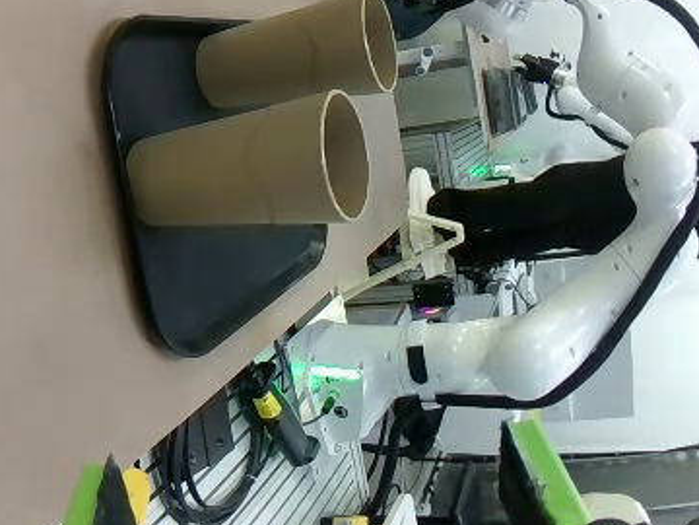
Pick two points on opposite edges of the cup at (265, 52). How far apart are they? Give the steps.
Actual span ≈ 16.1 cm
Edge pixels: (197, 60), (392, 39)
Span in the image = √((392 - 197)² + (60 - 39)²) = 196 px
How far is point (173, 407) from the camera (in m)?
0.500
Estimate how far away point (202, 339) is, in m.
0.537
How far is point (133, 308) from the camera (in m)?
0.470
